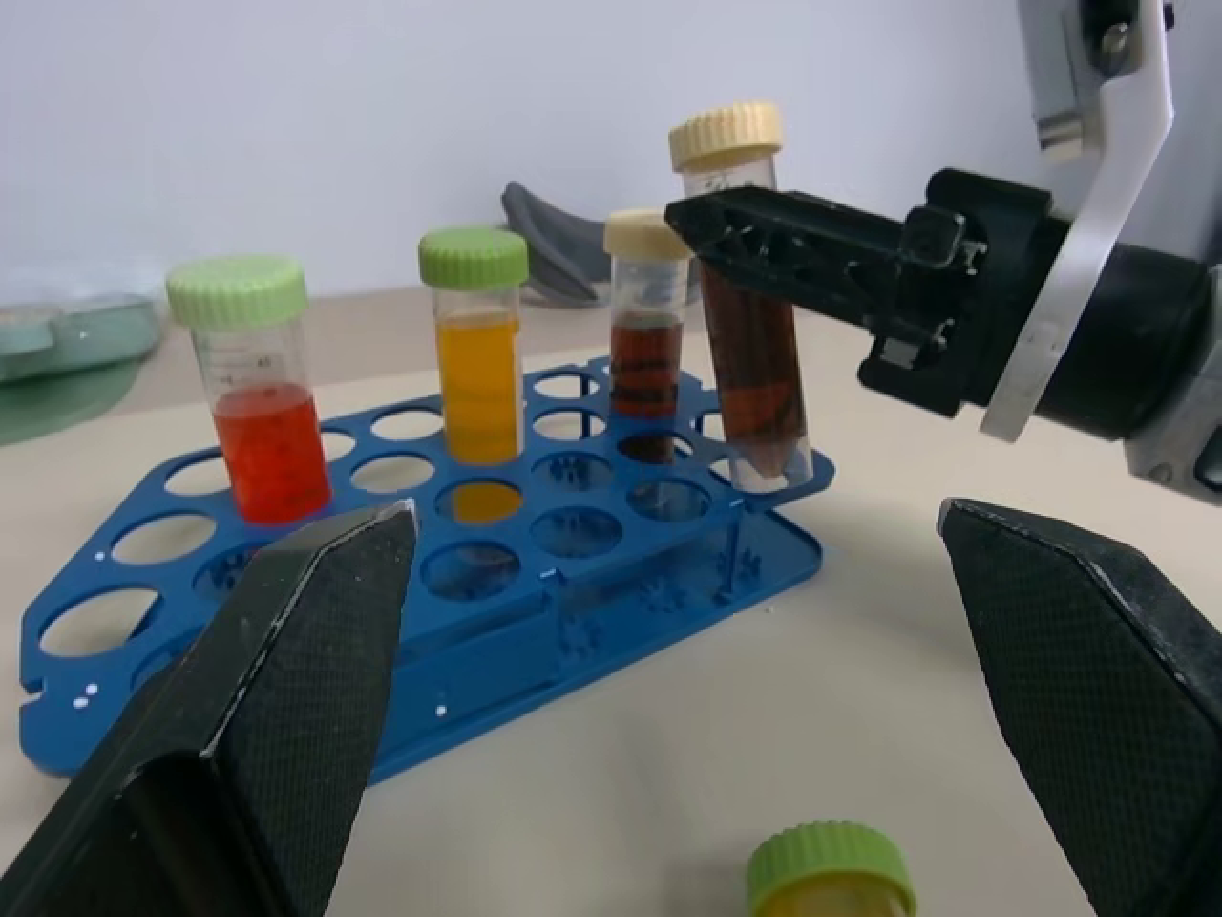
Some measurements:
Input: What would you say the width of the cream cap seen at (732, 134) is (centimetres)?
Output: 1.6cm
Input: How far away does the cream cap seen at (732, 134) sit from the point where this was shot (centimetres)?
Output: 21.4cm
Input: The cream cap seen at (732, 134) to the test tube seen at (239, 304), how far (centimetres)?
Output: 14.3cm
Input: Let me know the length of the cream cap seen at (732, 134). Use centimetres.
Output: 3.3cm
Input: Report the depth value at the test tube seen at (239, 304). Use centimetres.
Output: 19.2cm
